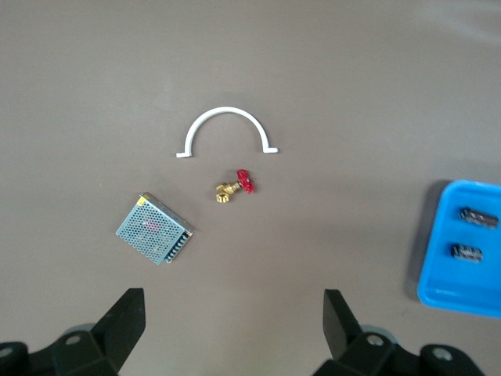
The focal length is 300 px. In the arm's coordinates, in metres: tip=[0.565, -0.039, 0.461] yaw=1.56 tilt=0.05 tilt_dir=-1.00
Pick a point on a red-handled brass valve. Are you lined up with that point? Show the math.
Red-handled brass valve: pixel (225, 189)
Where the gripper would land: (256, 195)
Gap right in the image ≈ -0.062 m
Gap up in the image ≈ 0.016 m
Image right, in the arm's axes = (cos(yaw), sin(yaw)) = (cos(1.56), sin(1.56)) = (0.011, 1.000)
Image up, in the arm's axes = (-sin(yaw), cos(yaw)) = (-1.000, 0.011)
Move = gap right × image right + gap up × image up = -0.062 × (0.011, 1.000) + 0.016 × (-1.000, 0.011) = (-0.017, -0.062) m
Goal = tip + move = (0.565, -0.039) + (-0.017, -0.062) = (0.548, -0.101) m
Length of the move = √((-0.017)² + (-0.062)²) = 0.064 m
Lined up (within 0.02 m)? 0.064 ≥ 0.02, so no
